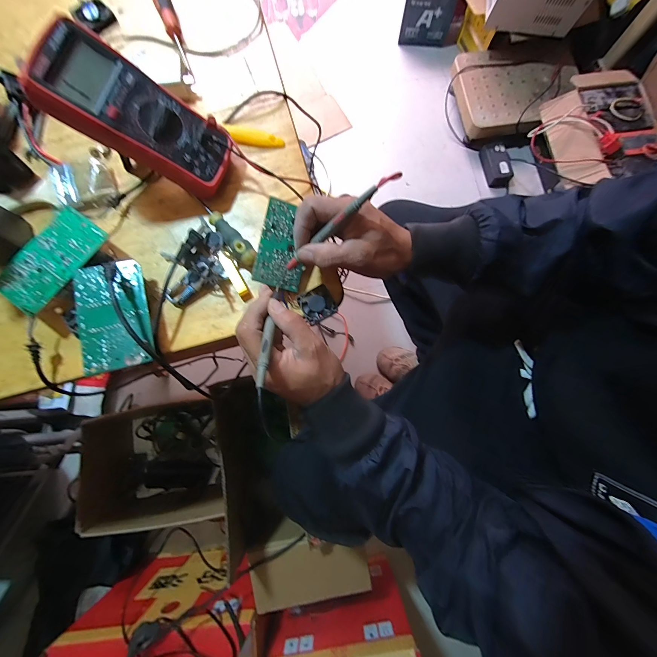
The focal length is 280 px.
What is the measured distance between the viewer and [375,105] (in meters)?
1.047

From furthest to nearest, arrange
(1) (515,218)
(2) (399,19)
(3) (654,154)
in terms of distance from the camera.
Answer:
(2) (399,19), (3) (654,154), (1) (515,218)

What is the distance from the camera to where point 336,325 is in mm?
895

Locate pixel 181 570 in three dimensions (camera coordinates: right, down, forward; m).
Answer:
(-0.362, 0.597, 0.693)

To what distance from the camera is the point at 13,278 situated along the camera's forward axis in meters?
0.321

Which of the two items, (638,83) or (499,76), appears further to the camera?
(499,76)

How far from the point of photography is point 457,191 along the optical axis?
0.975 metres

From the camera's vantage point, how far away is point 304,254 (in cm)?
28.6

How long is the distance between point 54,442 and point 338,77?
1437 millimetres

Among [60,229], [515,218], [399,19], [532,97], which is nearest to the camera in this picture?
[515,218]

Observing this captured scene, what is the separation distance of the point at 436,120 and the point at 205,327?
3.816 feet

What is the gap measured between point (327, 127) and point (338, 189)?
0.781 ft

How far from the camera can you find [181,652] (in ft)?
1.622

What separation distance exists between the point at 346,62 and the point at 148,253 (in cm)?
119.5

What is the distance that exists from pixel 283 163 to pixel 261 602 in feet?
2.436

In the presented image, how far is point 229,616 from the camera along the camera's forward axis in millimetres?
529

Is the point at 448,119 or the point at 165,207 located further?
the point at 448,119

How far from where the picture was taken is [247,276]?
0.359 metres

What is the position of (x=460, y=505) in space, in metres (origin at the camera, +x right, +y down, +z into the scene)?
(0.131, 0.175, 0.278)

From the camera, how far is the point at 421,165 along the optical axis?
101.6 centimetres

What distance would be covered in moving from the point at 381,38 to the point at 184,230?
50.31 inches

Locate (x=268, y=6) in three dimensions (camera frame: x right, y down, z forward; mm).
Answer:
(-240, -1286, 1124)

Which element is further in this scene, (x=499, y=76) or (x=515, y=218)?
(x=499, y=76)
